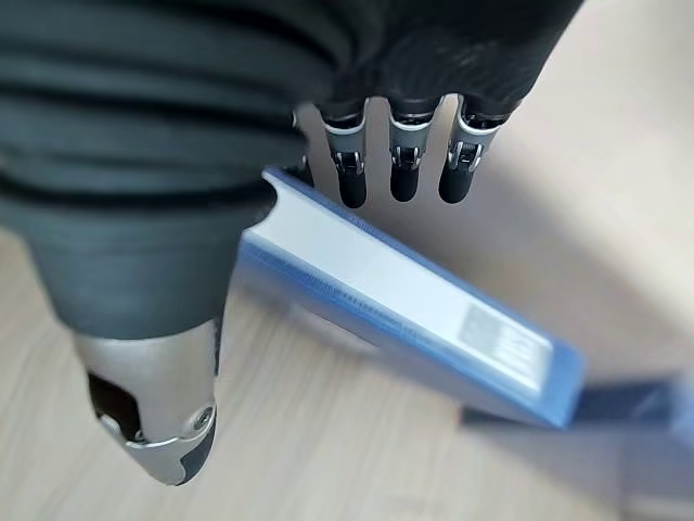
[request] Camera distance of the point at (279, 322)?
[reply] 339 millimeters
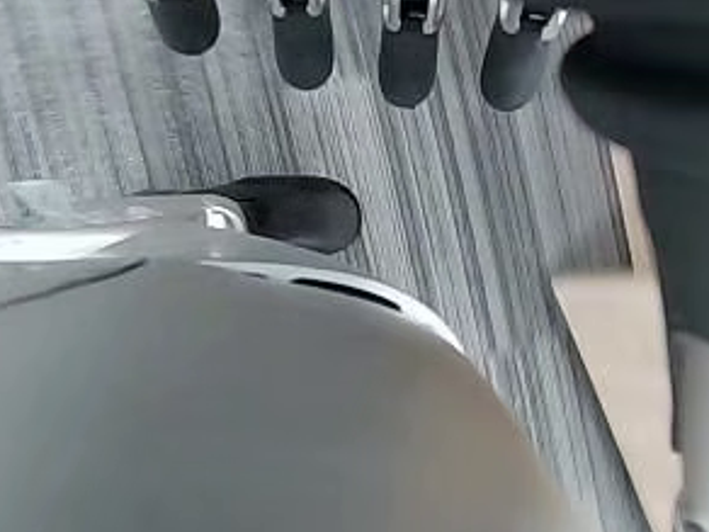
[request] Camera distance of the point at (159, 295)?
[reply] 124 millimeters
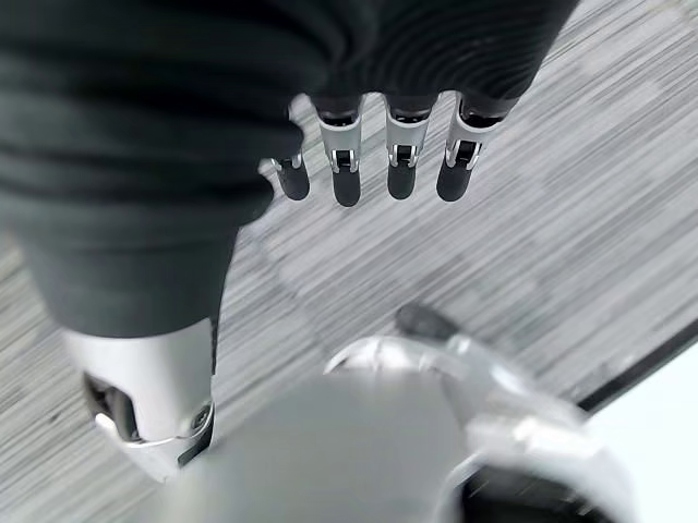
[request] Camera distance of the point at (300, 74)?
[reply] 60 millimeters
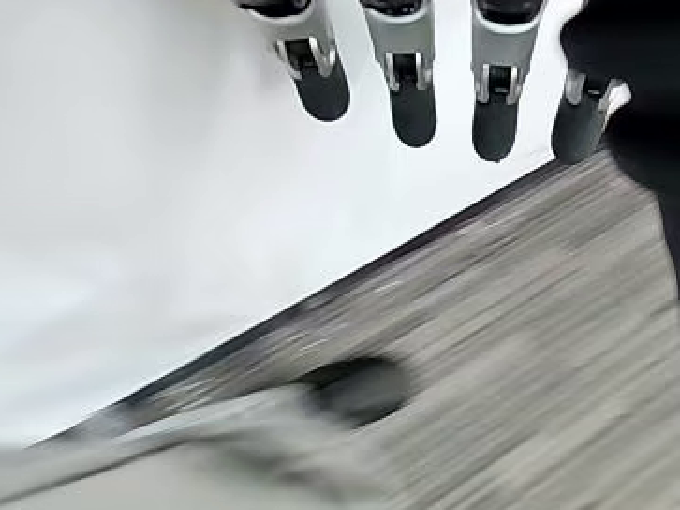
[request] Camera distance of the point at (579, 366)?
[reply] 548 millimeters
